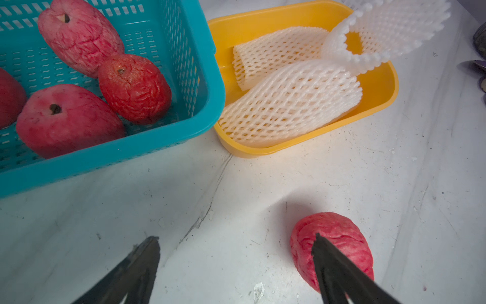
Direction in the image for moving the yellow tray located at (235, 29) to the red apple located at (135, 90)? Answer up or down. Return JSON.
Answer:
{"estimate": "down"}
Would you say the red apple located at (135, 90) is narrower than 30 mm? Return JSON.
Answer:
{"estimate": false}
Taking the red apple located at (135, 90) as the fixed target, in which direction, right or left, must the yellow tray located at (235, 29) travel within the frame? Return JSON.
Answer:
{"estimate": "left"}
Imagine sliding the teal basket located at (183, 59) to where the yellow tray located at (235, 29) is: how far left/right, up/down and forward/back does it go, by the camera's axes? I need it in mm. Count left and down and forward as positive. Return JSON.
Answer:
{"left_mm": -55, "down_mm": -53, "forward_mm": 34}
